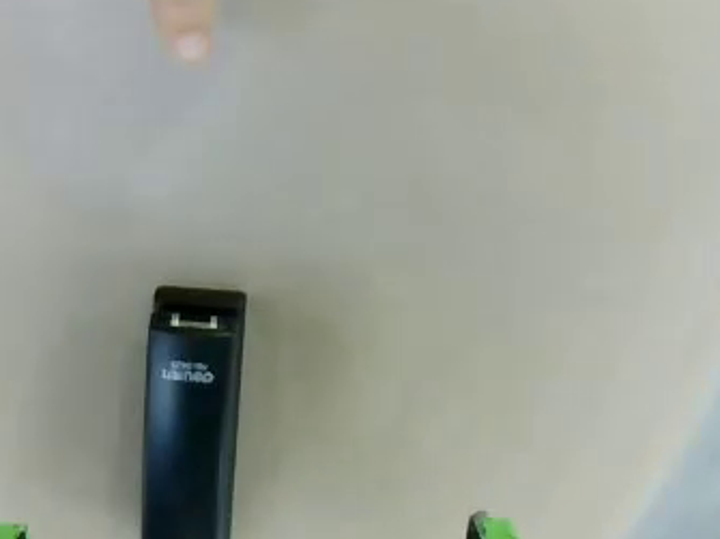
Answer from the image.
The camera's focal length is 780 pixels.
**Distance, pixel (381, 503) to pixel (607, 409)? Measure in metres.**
approx. 0.101 metres

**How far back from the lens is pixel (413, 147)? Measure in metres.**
approx. 0.264 metres

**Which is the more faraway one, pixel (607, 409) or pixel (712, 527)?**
pixel (712, 527)

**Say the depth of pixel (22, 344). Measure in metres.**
approx. 0.293 metres

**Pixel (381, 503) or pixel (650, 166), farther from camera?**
pixel (381, 503)

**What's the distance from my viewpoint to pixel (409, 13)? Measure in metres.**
approx. 0.247 metres

